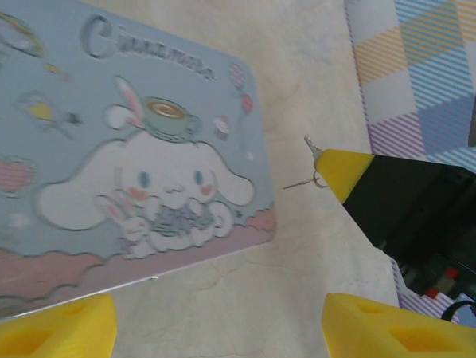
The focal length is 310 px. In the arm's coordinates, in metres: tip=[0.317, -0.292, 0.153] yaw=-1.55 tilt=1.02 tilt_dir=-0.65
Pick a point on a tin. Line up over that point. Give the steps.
Tin: pixel (62, 104)
Spot straight below the gripper: (119, 303)
Error right in the picture: about -0.034 m
Error up in the picture: about 0.079 m
Picture right, in the arm's axes = (cos(yaw), sin(yaw)) = (cos(-1.55), sin(-1.55)) = (0.021, -1.000)
Picture up, in the arm's axes = (-sin(yaw), cos(yaw)) = (1.000, 0.021)
Move = error right * picture right + error up * picture up = -0.034 * (0.021, -1.000) + 0.079 * (1.000, 0.021) = (0.078, 0.036) m
Goal = tip + move = (0.317, -0.292) + (0.078, 0.036) = (0.395, -0.256) m
Distance to move = sqrt(0.078^2 + 0.036^2) = 0.086 m
Lined up already (within 0.02 m)? 0.086 >= 0.02, so no
